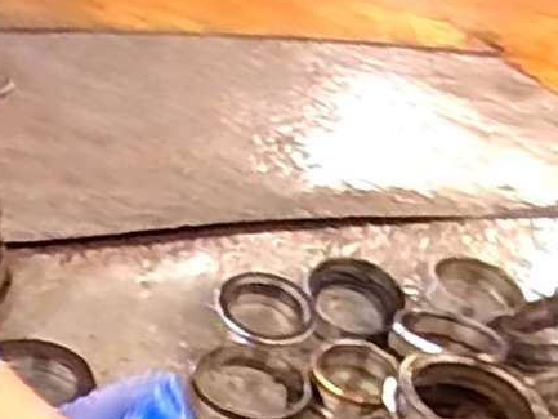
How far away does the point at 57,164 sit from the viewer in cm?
146.4

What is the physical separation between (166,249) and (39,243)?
0.167 meters

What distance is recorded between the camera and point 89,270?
1.190 meters

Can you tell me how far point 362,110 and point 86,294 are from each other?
761mm

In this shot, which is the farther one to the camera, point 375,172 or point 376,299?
point 375,172

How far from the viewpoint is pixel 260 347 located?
44.23 inches

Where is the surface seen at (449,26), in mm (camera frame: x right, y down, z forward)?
(394, -421, 2238)

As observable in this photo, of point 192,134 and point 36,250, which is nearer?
point 36,250

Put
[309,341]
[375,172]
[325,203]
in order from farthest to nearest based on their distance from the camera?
[375,172]
[325,203]
[309,341]

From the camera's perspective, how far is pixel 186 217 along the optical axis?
132.4cm

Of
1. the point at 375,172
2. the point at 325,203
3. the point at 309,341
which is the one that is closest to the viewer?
the point at 309,341

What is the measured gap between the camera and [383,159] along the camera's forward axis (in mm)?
1631

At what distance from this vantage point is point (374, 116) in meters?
1.751

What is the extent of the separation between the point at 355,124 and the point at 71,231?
2.067ft

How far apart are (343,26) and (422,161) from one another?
22.62 inches

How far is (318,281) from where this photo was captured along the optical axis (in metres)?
1.283

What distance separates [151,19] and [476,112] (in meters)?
0.734

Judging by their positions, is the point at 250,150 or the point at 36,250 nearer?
the point at 36,250

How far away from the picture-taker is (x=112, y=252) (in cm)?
121.6

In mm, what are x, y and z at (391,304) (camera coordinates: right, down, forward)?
(151, 129, 1265)

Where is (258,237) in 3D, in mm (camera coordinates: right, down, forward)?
(-29, 40, 1307)

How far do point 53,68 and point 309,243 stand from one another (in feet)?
2.450

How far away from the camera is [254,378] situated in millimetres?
1117
